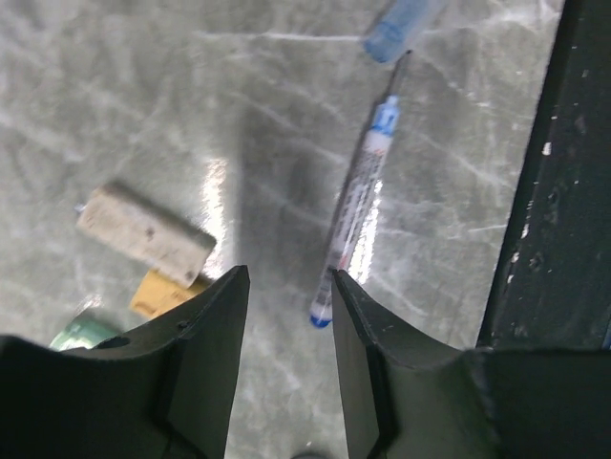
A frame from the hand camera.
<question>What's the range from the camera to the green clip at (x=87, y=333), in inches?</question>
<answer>6.8 inches.</answer>
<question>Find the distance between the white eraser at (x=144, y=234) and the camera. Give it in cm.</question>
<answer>15.9 centimeters.</answer>
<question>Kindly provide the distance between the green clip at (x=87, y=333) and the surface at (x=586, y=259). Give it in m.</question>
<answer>0.244 meters.</answer>
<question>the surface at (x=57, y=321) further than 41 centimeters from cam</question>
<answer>No.</answer>
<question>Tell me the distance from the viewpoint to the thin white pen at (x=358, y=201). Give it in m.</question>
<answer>0.171 meters.</answer>
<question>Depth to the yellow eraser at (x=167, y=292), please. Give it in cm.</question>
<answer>16.5 centimeters.</answer>
